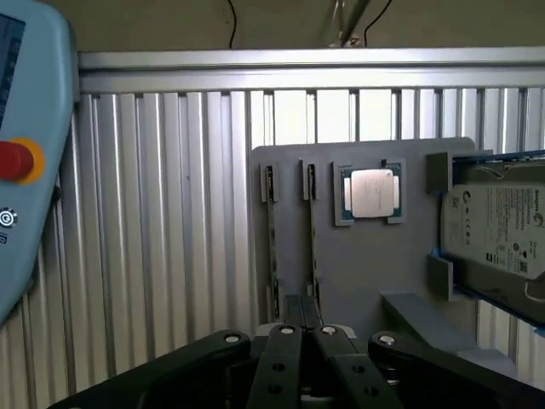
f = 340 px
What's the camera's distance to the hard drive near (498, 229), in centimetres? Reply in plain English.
23.0 cm or so.
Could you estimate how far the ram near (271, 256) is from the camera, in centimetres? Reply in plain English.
Somewhere near 30.6 cm.
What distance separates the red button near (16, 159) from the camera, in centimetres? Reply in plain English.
That's 24.9 cm.
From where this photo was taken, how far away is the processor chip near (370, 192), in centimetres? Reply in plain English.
Somewhere near 29.5 cm.
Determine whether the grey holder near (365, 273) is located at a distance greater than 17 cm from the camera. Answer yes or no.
yes
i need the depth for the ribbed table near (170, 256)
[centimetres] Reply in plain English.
31.9 cm.
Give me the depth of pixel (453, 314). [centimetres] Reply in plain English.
32.0 cm or so.
